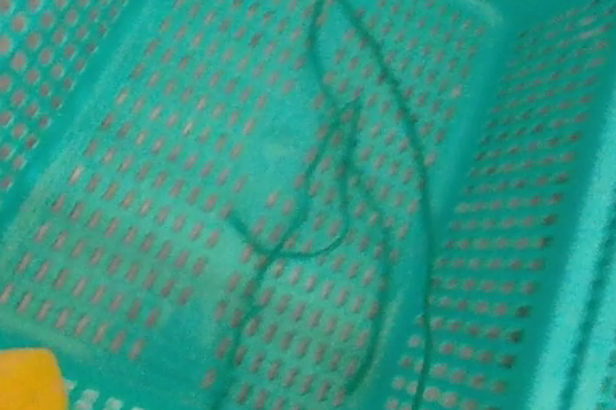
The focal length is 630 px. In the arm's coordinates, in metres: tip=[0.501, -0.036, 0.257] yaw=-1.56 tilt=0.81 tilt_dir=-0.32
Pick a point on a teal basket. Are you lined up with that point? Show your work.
Teal basket: at (248, 119)
Spot straight below the gripper: (223, 362)
Offset right in the image ≈ 0.004 m
Offset up in the image ≈ 0.122 m
Image right, in the arm's axes = (cos(yaw), sin(yaw)) = (cos(-1.56), sin(-1.56)) = (0.011, -1.000)
Image up, in the arm's axes = (-sin(yaw), cos(yaw)) = (1.000, 0.011)
Move = offset right · image right + offset up · image up = 0.004 · (0.011, -1.000) + 0.122 · (1.000, 0.011) = (0.122, -0.003) m
Goal = tip + move = (0.501, -0.036) + (0.122, -0.003) = (0.623, -0.039) m
Length of the move = √(0.122² + (-0.003)²) = 0.122 m
Lined up (within 0.02 m)? 0.122 ≥ 0.02, so no
